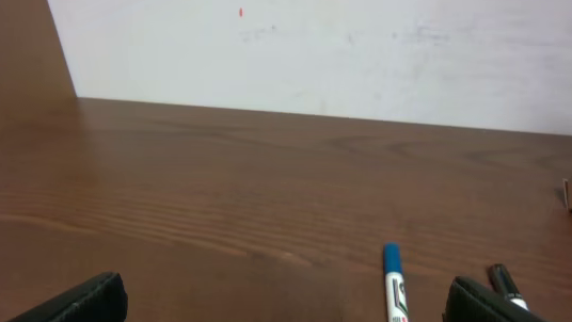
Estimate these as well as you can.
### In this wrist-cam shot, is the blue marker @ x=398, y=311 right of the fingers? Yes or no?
yes

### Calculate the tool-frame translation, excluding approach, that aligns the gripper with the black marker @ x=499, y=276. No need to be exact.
19 centimetres right / 14 centimetres down

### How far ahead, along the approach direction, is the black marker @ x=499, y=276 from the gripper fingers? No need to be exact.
roughly 16 centimetres

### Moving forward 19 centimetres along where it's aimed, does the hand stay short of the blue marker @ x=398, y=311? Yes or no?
no

